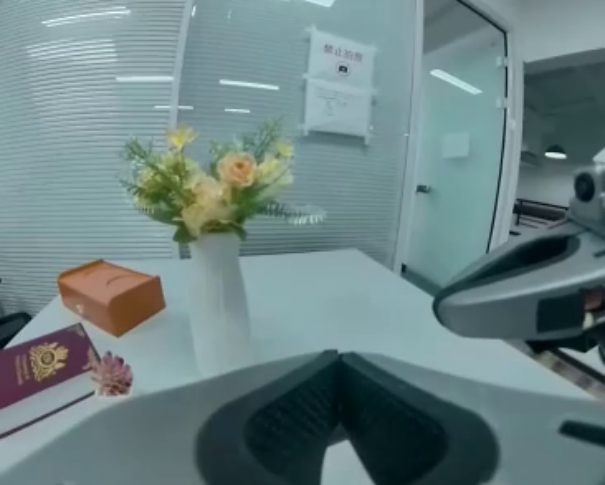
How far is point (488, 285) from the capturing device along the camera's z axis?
0.353 feet

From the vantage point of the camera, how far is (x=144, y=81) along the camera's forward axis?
82.6 cm

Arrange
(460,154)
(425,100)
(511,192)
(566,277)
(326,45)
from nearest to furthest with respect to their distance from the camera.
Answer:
(566,277)
(326,45)
(511,192)
(460,154)
(425,100)

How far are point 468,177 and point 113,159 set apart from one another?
91.82 inches

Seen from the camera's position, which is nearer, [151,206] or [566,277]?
[566,277]

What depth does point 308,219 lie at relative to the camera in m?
0.280

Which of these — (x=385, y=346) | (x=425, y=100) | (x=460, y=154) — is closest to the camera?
(x=385, y=346)

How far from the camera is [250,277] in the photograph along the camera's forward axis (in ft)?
2.520

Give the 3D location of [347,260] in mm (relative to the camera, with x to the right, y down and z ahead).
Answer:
(169, 70, 924)

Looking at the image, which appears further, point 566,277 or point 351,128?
point 351,128

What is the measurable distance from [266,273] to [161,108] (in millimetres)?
783

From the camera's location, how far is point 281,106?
3.261ft

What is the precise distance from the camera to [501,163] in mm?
1467

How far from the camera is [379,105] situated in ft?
3.571

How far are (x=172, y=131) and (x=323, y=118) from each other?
3.143 ft

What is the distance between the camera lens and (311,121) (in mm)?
1033

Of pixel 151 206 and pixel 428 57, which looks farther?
pixel 428 57

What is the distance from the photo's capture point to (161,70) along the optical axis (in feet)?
2.719

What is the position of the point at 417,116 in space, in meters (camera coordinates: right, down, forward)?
(0.601, -0.677, 1.145)

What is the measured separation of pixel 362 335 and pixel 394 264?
3.187 feet

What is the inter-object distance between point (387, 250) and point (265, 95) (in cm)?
100.2

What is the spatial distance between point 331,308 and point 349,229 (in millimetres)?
701

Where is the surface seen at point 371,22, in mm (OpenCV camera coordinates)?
(305, -1097, 948)
